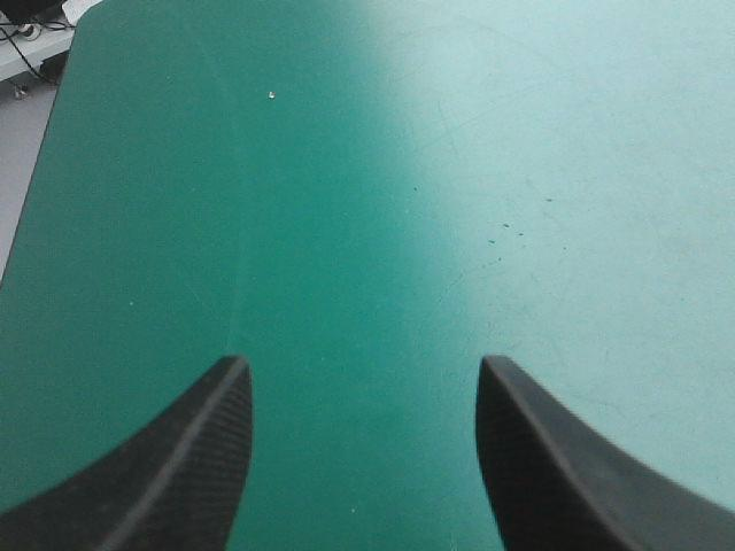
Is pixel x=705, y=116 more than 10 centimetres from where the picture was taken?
Yep
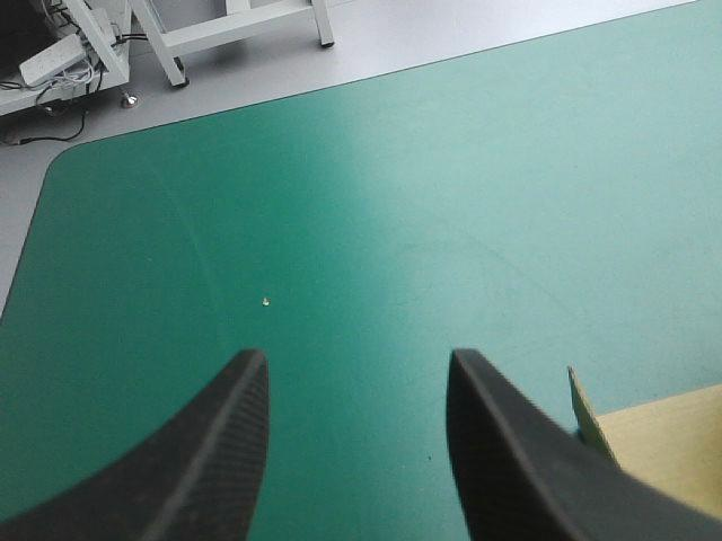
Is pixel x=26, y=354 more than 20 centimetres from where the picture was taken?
Yep
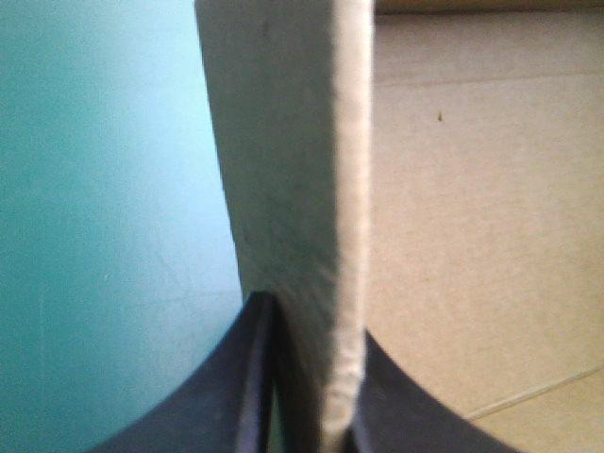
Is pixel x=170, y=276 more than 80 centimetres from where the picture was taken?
Nope
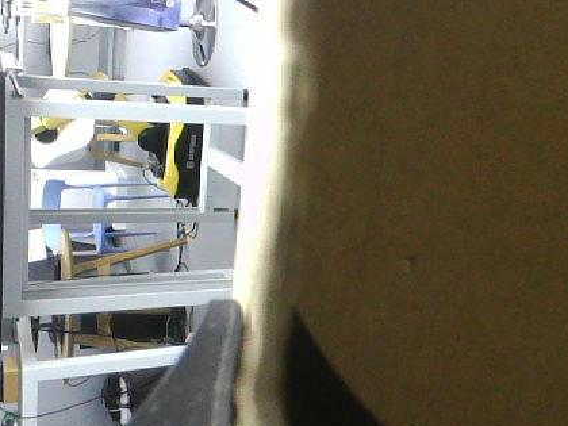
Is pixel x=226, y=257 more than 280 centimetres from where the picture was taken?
Yep
